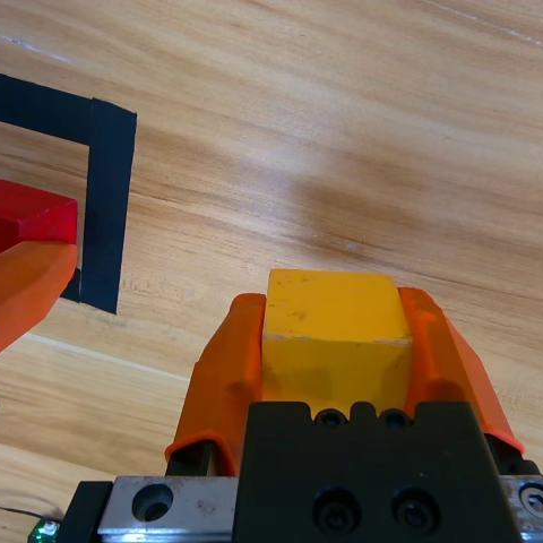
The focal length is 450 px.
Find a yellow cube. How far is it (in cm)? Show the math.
Position in the image: (336, 336)
Edge pixels: (262, 340), (410, 347)
Apparent span = √((410 - 262)² + (347 - 340)²) = 148 px
True span ≈ 4.0 cm
Depth = focal length × true span / apparent span = 450 × 4.0 / 148 = 12.2 cm
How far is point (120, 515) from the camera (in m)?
0.074
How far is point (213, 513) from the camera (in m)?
0.074
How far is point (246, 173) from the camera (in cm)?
19.4
